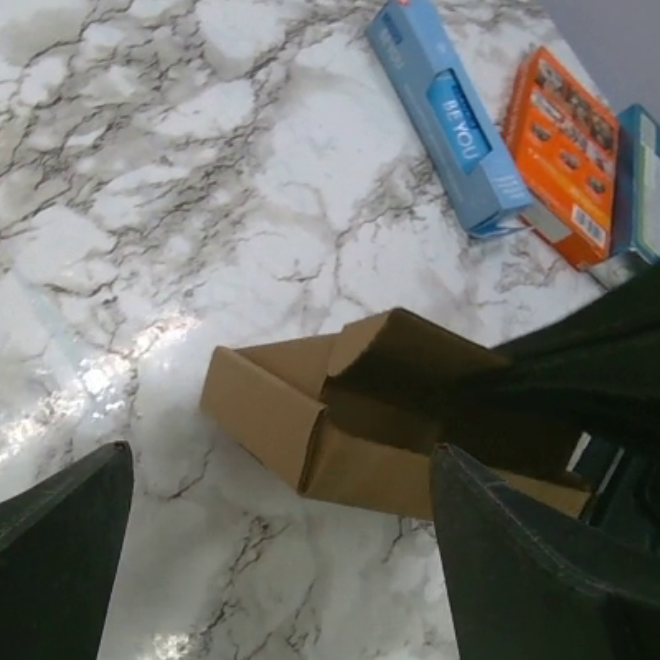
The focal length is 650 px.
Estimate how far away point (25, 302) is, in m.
0.25
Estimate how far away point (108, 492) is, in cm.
13.1
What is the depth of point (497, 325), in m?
0.41
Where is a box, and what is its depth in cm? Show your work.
Location: (457, 131)
Edge pixels: (418, 131), (478, 100)
Size in the image = sqrt((478 - 418)^2 + (131 - 100)^2) = 68 px
Real size: about 4.5 cm
Depth = focal length * real size / size in the image = 650 * 4.5 / 68 = 43.0 cm
